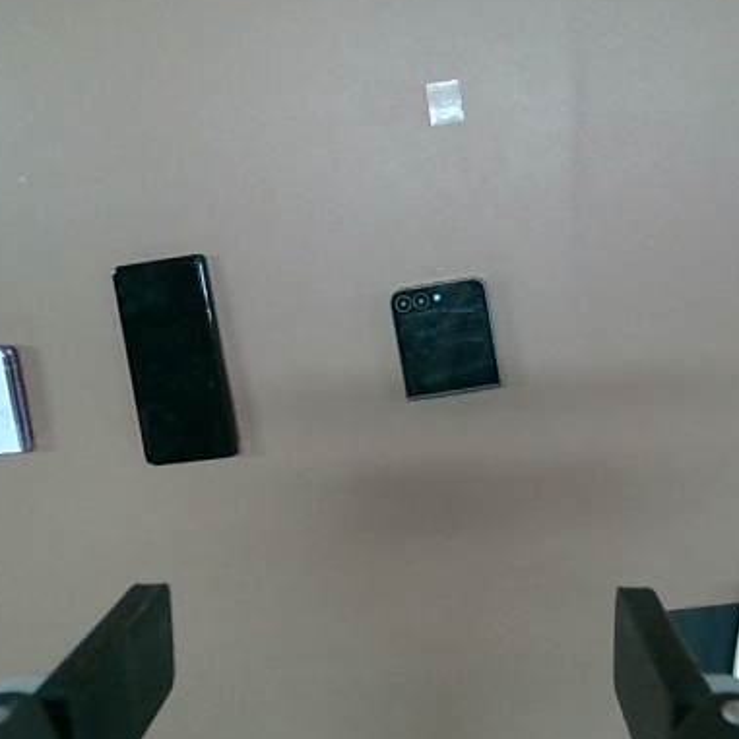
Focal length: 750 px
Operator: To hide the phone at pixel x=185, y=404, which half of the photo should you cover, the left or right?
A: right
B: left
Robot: B
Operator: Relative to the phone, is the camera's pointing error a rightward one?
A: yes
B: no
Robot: A
